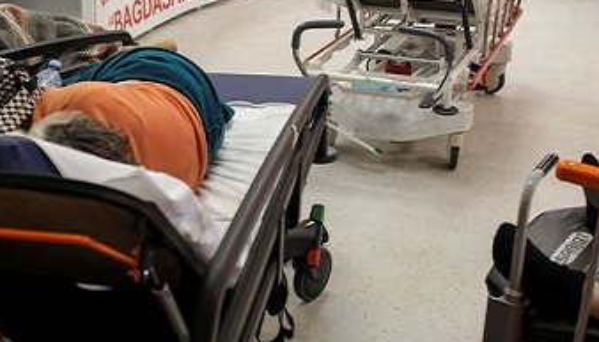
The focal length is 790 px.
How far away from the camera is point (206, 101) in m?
2.02

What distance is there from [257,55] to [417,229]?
8.14ft

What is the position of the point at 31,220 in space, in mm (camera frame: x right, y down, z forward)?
(-442, 82, 1273)

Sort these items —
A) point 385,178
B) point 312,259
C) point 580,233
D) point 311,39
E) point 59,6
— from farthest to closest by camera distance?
1. point 311,39
2. point 59,6
3. point 385,178
4. point 312,259
5. point 580,233

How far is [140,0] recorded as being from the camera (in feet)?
17.7

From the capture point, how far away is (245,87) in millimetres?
2591

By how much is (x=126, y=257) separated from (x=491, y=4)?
3142 millimetres

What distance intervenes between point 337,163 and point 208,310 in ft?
8.47

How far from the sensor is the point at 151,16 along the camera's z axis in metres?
5.64

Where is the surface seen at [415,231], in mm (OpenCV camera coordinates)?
(450, 234, 3136)

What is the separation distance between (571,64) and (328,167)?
2.45 metres

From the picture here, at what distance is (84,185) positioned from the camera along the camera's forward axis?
3.69ft

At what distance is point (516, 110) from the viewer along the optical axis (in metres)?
4.49

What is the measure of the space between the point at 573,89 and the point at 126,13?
2.87 m

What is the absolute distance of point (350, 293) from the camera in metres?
2.71

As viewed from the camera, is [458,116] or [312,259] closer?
[312,259]

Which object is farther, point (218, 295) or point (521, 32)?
point (521, 32)

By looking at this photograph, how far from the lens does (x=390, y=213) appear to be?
10.7 ft

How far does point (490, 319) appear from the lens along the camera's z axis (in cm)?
171

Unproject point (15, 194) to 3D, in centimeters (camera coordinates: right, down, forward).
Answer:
(-44, 4, 118)

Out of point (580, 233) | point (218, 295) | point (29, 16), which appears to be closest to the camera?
point (218, 295)

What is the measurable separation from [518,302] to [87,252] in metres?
0.90

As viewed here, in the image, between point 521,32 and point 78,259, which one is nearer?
point 78,259
